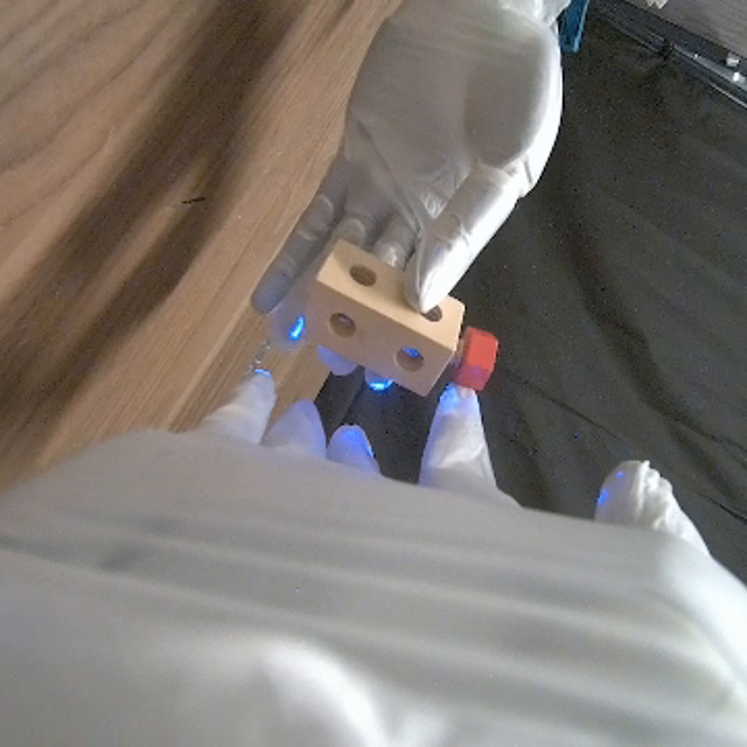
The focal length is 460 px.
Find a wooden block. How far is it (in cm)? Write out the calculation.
Location: (362, 320)
Opposite edges: (312, 283), (453, 354)
Span in pixels = √((453 − 312)² + (354 − 283)²) = 158 px
Physical span ≈ 6.6 cm
Depth = focal length × physical span / span in pixels = 460 × 6.6 / 158 = 19.2 cm
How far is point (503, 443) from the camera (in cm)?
72.5
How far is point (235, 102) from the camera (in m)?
0.272
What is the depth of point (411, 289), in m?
0.200
